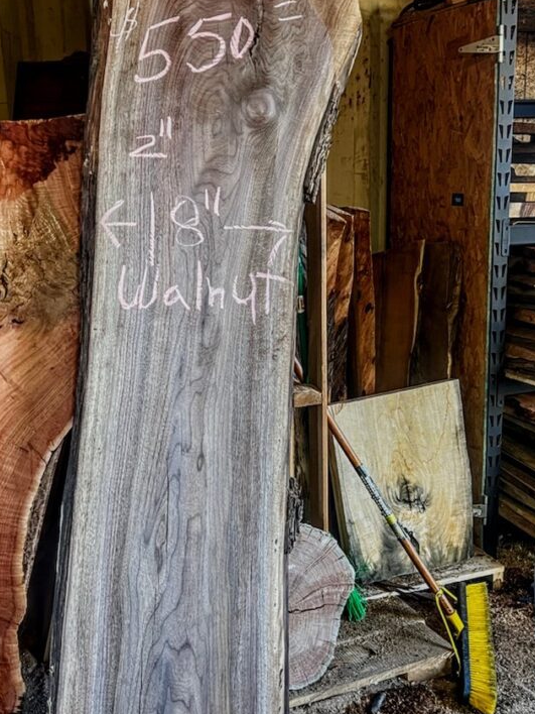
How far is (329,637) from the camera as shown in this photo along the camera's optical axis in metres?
1.82

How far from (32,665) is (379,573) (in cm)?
108

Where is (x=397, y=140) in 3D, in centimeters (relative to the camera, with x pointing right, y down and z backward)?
(47, -79, -263)

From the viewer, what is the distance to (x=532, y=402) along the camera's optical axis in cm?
251

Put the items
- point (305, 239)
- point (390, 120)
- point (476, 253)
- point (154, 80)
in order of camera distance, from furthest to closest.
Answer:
point (390, 120), point (476, 253), point (305, 239), point (154, 80)

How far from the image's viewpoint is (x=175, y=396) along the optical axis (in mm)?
1244

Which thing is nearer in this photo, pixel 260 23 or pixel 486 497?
pixel 260 23

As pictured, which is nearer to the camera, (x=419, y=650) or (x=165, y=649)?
(x=165, y=649)

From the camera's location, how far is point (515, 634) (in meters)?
2.10

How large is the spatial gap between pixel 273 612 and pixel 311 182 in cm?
78

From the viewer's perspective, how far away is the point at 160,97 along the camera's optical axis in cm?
120

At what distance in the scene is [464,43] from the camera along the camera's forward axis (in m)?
2.22

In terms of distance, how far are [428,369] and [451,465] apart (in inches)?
13.7

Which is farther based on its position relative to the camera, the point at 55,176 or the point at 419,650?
the point at 419,650

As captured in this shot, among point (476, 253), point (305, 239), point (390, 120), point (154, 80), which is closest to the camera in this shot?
point (154, 80)

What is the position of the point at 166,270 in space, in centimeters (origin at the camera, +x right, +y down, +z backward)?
(-17, -15, -123)

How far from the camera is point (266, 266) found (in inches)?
49.7

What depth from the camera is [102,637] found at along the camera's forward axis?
1244 mm

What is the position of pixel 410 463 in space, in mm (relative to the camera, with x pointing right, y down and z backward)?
(451, 335, -2276)

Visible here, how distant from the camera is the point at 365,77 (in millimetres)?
2646

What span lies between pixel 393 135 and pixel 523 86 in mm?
468

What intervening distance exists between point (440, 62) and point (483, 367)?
1.00 meters

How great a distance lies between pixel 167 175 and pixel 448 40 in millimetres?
1489
